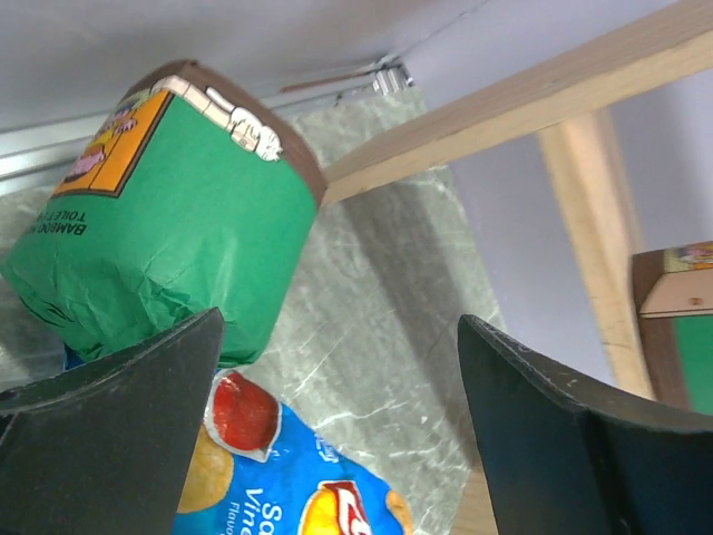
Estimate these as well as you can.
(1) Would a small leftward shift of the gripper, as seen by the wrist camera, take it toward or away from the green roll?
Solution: toward
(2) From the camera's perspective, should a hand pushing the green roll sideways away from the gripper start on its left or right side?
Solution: right
